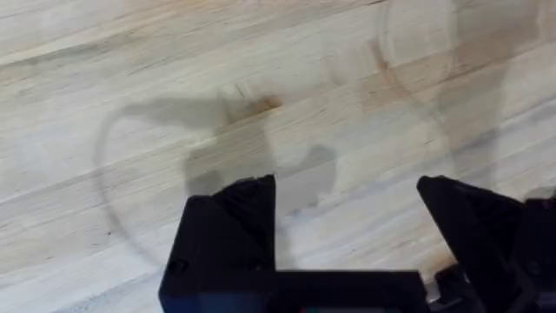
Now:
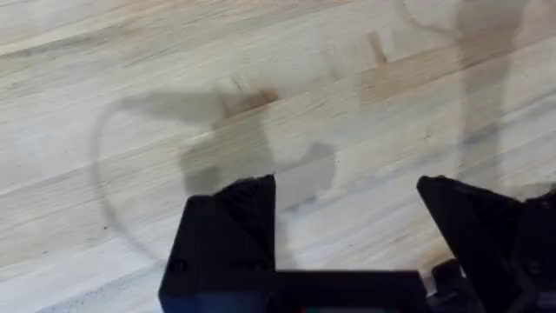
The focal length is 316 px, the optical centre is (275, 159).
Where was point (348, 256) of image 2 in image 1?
[351, 261]
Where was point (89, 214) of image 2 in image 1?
[93, 219]
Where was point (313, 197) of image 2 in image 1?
[315, 202]
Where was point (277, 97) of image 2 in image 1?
[279, 103]
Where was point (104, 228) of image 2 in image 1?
[108, 233]
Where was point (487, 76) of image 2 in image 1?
[488, 81]
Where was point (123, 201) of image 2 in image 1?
[127, 206]
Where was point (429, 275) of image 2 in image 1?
[432, 280]
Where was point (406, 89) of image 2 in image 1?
[407, 95]
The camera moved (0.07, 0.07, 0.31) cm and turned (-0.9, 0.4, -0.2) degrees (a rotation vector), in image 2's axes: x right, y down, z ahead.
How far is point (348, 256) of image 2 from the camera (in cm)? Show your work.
Same point in image 1: (351, 261)
Lens distortion: small
With the camera's turn undone = (351, 261) rotated by (0.9, -0.4, 0.2) degrees = (348, 256)
Parallax in x = 348 - 348 = 0 px, too small to triangulate
Depth ≈ 45.3 cm
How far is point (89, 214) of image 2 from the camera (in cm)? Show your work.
Same point in image 1: (93, 219)
Lens distortion: small
With the camera's turn undone = (93, 219) rotated by (0.9, -0.4, 0.2) degrees = (90, 213)
Parallax in x = 90 - 89 = 1 px, too small to triangulate
Depth ≈ 36.9 cm
